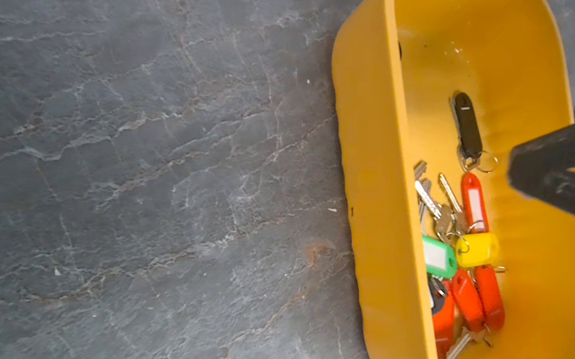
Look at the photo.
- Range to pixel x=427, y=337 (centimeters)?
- 16 centimeters
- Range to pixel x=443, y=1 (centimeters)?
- 25 centimeters
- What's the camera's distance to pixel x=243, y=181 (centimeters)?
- 20 centimeters
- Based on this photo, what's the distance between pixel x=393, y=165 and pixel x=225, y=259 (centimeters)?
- 9 centimeters
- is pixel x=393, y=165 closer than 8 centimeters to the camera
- Nope
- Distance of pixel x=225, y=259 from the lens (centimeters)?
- 19 centimeters
